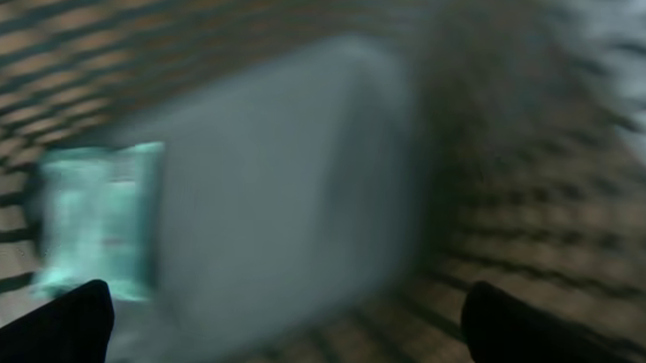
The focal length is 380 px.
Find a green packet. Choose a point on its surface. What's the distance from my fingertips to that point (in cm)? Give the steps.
Where the fingertips would meet: pixel (282, 302), depth ≈ 9.5 cm
Green packet: pixel (99, 180), depth ≈ 30.3 cm
Ahead = object depth - fingertip depth = 30.3 - 9.5 = 20.8 cm
Right of the fingertips ≈ -15.0 cm
Down from the fingertips ≈ -2.5 cm
Total distance = sqrt(ahead^2 + right^2 + down^2) = sqrt(20.8^2 + (-15.0)^2 + (-2.5)^2) = 25.8 cm
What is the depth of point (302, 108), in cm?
35.6
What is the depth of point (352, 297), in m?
0.320
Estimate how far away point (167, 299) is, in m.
0.317
